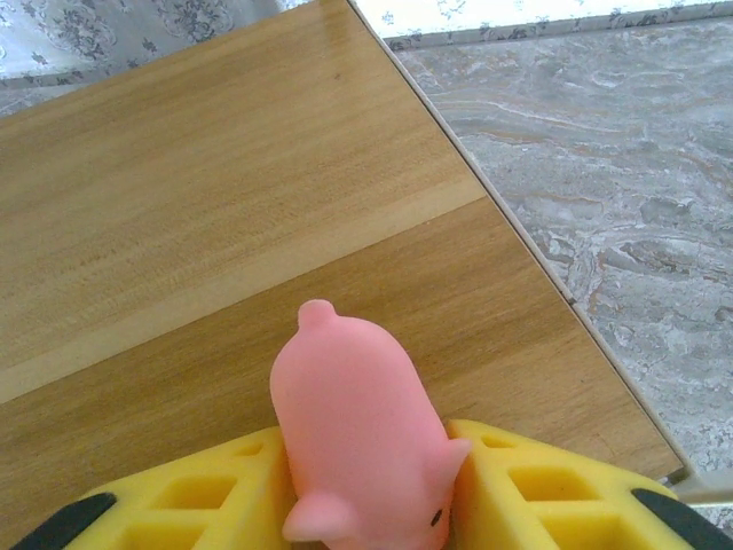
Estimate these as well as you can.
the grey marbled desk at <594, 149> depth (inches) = 13.0
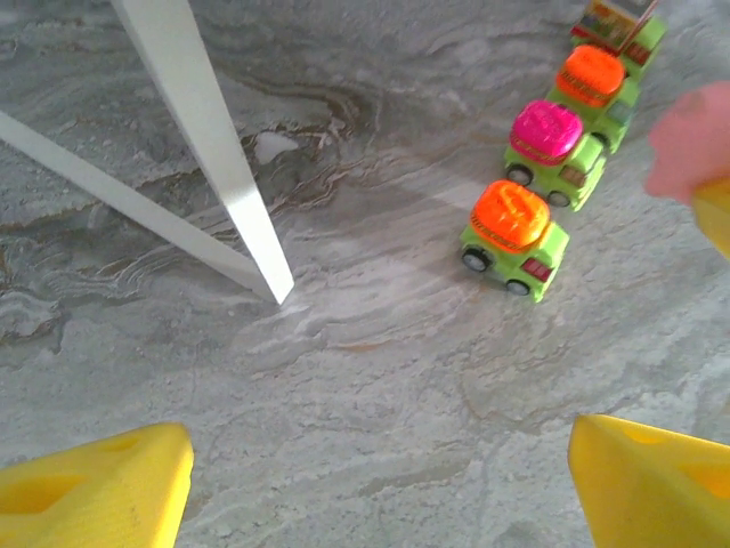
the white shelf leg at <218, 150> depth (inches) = 3.9
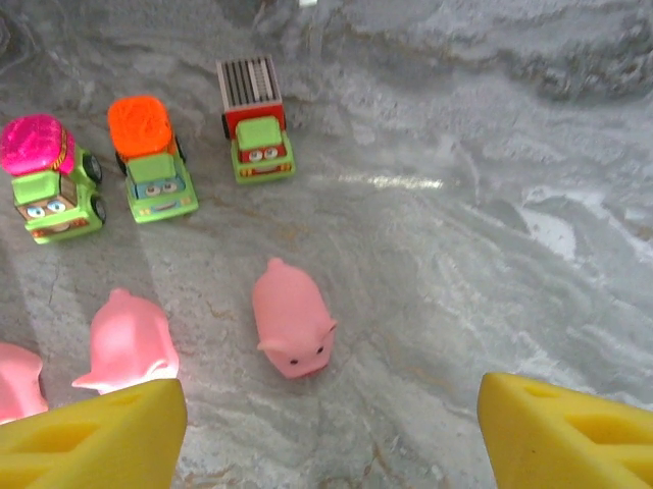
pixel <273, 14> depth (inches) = 9.5
